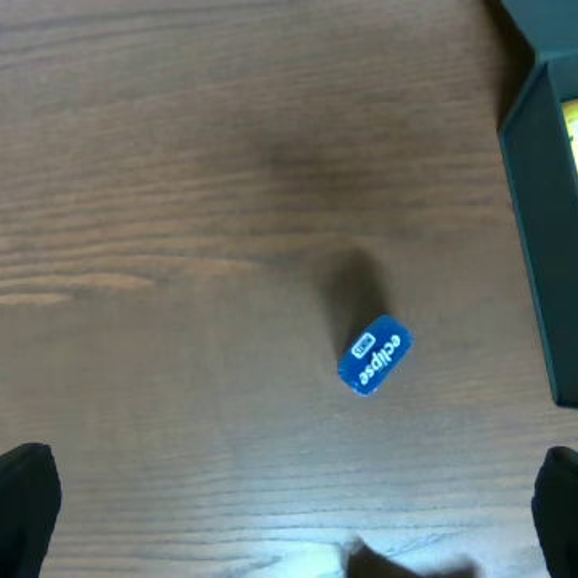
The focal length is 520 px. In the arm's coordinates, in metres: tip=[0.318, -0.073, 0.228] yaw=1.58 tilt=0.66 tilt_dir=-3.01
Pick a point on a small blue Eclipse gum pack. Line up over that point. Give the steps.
Small blue Eclipse gum pack: at (378, 350)
Spot straight below the gripper: (325, 419)
Offset right in the image ≈ 0.027 m
Offset up in the image ≈ 0.036 m
Image right, in the arm's axes = (cos(yaw), sin(yaw)) = (cos(1.58), sin(1.58)) = (-0.009, 1.000)
Image up, in the arm's axes = (-sin(yaw), cos(yaw)) = (-1.000, -0.009)
Move = offset right · image right + offset up · image up = 0.027 · (-0.009, 1.000) + 0.036 · (-1.000, -0.009) = (-0.036, 0.027) m
Goal = tip + move = (0.318, -0.073) + (-0.036, 0.027) = (0.282, -0.046) m
Length of the move = √((-0.036)² + 0.027²) = 0.045 m
Lined up to begin with (within 0.02 m)? 0.045 ≥ 0.02, so no
